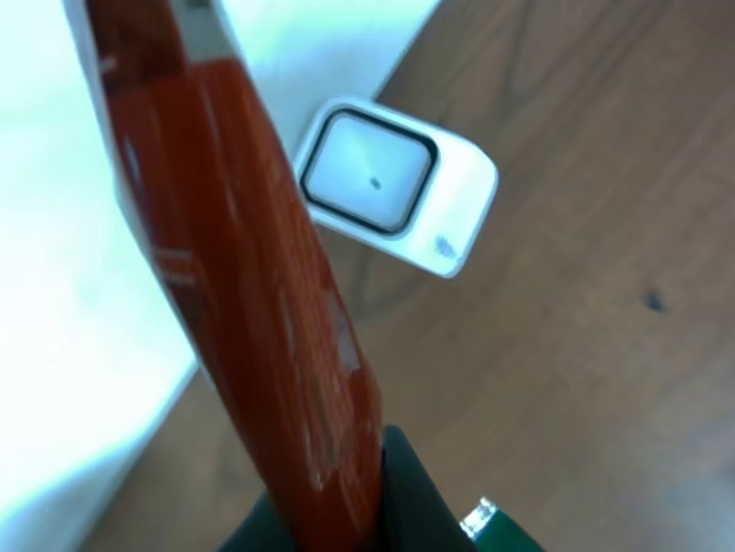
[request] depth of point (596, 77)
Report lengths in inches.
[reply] 14.1 in.
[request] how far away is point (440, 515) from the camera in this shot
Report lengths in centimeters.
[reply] 6.2 cm.
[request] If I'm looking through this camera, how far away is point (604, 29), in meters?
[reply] 0.360 m.
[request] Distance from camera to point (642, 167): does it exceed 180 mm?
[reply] Yes.
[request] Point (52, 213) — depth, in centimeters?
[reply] 29.4 cm.
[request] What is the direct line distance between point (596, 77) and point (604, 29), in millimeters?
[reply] 35 mm.
